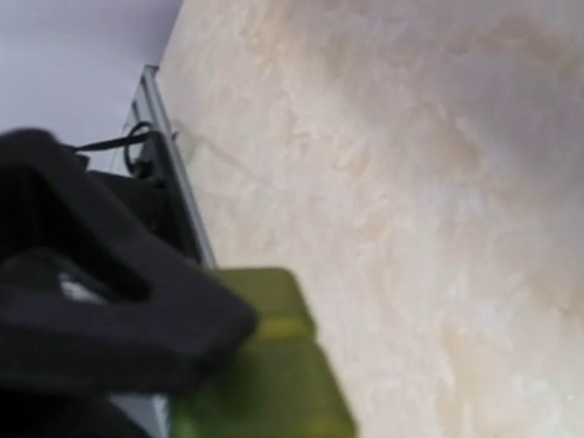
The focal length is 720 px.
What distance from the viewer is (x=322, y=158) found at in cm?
37.6

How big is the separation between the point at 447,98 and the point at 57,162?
197 millimetres

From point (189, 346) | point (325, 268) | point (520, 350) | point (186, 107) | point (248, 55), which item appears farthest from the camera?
point (186, 107)

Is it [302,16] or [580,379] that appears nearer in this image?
[580,379]

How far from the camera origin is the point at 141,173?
2.029ft

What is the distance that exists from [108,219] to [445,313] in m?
0.180

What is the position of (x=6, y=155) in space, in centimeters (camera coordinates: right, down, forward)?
(-5.3, -1.2, 13.0)

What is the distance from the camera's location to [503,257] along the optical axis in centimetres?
24.8

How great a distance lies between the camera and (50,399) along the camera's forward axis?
0.161 m

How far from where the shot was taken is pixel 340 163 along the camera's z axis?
0.358 metres

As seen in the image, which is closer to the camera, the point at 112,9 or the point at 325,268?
the point at 325,268

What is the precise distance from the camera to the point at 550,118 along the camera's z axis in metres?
0.239

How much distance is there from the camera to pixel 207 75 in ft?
1.840

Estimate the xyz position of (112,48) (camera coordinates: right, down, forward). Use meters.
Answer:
(-0.181, -0.171, 0.711)

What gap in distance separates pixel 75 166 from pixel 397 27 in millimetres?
235

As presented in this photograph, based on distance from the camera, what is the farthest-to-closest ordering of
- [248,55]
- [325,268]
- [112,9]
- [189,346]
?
1. [112,9]
2. [248,55]
3. [325,268]
4. [189,346]

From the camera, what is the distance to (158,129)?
641mm

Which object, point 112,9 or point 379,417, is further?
point 112,9

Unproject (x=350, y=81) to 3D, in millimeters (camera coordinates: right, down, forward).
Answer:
(30, -70, 363)

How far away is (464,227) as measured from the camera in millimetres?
269

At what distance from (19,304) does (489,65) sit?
221mm

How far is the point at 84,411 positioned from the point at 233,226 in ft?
1.000

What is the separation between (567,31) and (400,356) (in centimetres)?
14.2
